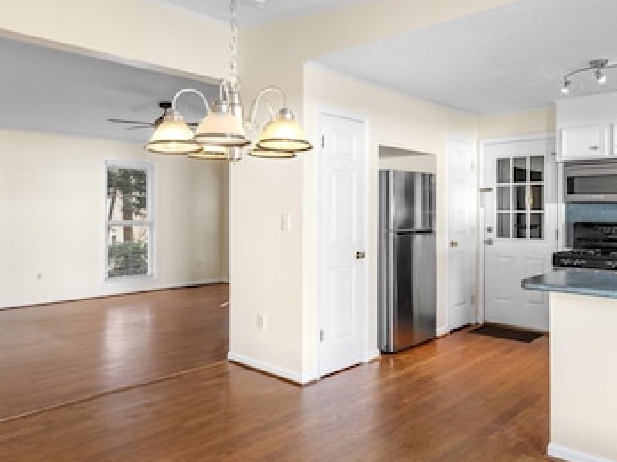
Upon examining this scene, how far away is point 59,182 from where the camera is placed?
7.80m

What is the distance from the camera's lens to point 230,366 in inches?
173

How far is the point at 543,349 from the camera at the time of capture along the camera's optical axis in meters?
4.74

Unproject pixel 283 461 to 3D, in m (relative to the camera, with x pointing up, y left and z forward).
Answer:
(-1.18, 0.12, 2.81)

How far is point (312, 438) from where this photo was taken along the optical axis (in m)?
3.06

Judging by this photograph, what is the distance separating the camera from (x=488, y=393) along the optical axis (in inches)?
145

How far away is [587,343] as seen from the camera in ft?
8.64

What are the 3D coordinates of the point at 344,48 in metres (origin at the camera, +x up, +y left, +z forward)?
(1.22, -0.25, 3.48)

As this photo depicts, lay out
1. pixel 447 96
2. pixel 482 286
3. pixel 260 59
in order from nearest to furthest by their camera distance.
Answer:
pixel 260 59, pixel 447 96, pixel 482 286

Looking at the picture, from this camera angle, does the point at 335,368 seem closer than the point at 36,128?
Yes

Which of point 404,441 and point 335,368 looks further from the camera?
point 335,368

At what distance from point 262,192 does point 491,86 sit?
7.20ft

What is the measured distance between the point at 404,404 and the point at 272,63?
260cm

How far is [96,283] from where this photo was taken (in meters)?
8.22

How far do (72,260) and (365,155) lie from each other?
17.6 ft

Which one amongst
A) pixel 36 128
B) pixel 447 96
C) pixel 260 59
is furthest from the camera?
pixel 36 128

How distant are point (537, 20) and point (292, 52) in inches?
66.3

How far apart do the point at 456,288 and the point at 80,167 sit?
223 inches

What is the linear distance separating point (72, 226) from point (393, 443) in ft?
21.1

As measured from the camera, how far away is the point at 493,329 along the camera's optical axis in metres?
5.55

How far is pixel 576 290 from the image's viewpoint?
2548 millimetres

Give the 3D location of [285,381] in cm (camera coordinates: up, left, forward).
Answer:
(-110, 15, 401)

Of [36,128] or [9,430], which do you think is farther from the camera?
[36,128]
